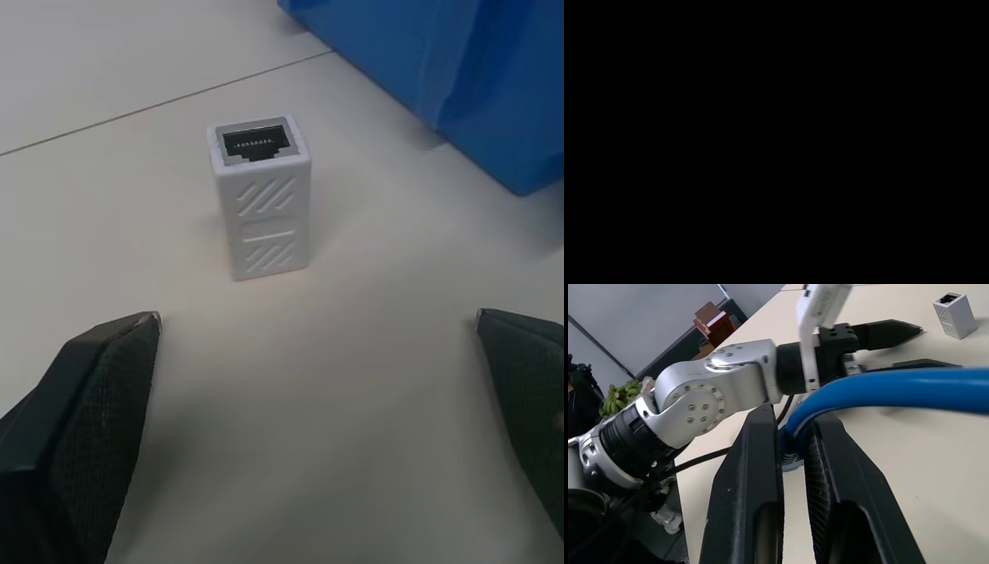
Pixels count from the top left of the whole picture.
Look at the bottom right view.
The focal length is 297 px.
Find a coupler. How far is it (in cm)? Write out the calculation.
Position in the image: (955, 313)
Endpoints: (946, 293), (965, 337)
Span in the image = sqrt((965 - 946)^2 + (337 - 293)^2) = 48 px
Real span: about 4.0 cm
Distance from the camera = focal length * real span / span in the image = 297 * 4.0 / 48 = 24.8 cm
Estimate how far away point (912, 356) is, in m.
0.27
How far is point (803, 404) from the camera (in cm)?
7.1
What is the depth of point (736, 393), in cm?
24.8
